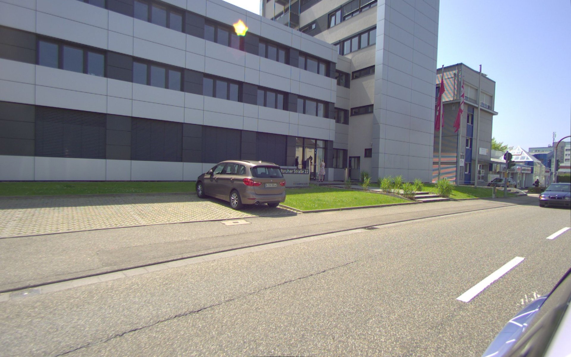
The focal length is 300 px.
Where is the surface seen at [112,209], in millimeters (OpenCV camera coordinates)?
(-4991, 986, 8722)

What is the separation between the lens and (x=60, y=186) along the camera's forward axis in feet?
39.2

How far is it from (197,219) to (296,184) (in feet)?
30.1

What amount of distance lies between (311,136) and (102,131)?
14.2 meters

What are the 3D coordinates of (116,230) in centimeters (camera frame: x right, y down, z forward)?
(-366, 117, 655)

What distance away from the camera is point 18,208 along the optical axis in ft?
27.2

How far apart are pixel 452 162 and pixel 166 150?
1240 inches

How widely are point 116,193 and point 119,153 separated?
5078 mm

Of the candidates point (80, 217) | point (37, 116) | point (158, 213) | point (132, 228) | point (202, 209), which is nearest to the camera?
point (132, 228)

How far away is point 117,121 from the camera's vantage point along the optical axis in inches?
609

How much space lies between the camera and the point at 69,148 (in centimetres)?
1436

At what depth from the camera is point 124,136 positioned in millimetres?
15654

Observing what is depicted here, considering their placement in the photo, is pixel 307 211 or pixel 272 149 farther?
pixel 272 149

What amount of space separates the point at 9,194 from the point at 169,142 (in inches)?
321

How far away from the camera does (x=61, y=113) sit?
46.4 ft

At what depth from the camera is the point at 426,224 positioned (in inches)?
358

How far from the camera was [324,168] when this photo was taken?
872 inches

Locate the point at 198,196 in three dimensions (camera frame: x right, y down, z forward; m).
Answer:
(-3.45, 0.87, 12.28)

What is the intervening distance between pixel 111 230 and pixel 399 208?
10.5 metres

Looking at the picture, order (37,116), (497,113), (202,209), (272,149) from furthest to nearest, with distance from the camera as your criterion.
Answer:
(497,113) → (272,149) → (37,116) → (202,209)

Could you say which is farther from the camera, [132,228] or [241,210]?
[241,210]

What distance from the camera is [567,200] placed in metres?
15.5

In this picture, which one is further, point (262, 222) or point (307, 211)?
point (307, 211)
